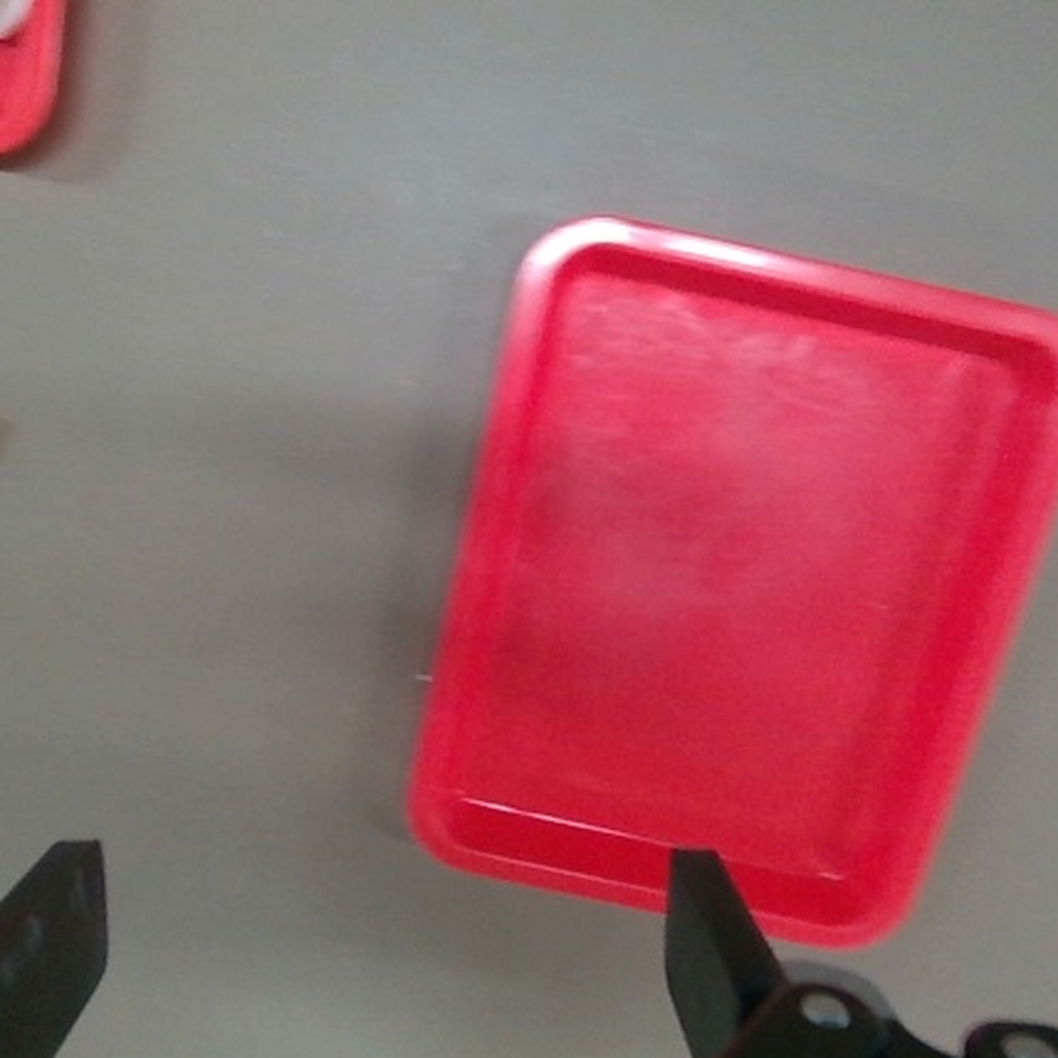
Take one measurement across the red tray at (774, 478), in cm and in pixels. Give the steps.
Physical size ≈ 26.3 cm
Opposite edges: (465, 528), (1004, 643)
Size in pixels = √((1004 - 465)² + (643 - 528)²) = 551 px
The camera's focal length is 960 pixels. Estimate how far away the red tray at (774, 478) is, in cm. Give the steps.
Distance = focal length · physical size / size in pixels = 960 · 26.3 / 551 = 45.8 cm
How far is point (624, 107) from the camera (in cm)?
43.9
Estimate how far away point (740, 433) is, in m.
0.468
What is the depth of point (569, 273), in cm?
44.1
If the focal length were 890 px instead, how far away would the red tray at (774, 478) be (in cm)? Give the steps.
Distance = focal length · physical size / size in pixels = 890 · 26.3 / 551 = 42.5 cm
